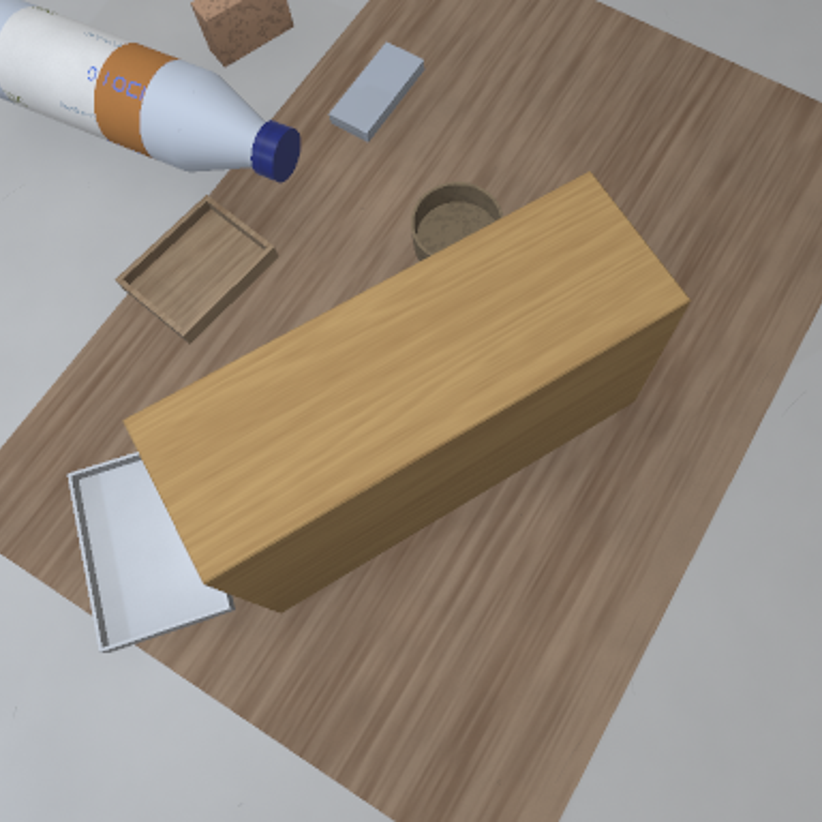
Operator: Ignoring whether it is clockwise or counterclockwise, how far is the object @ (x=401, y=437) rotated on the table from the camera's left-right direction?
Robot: 30 deg.
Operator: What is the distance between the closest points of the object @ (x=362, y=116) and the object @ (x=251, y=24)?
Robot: 0.061 m.
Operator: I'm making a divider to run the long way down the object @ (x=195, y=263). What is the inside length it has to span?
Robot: 0.063 m.
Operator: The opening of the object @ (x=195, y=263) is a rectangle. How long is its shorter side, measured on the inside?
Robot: 0.047 m.
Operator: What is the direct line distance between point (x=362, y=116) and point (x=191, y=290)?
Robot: 0.142 m.
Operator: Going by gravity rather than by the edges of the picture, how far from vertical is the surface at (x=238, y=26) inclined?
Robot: 0 deg.
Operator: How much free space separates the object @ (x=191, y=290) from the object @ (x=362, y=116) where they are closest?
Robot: 0.085 m.
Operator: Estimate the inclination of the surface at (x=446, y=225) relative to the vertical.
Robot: 90 deg.
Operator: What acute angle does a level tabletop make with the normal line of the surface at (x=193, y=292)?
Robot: 90 deg.
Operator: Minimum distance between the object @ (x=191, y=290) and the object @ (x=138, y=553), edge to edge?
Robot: 0.055 m.
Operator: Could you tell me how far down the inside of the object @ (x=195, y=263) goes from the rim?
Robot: 0.008 m.
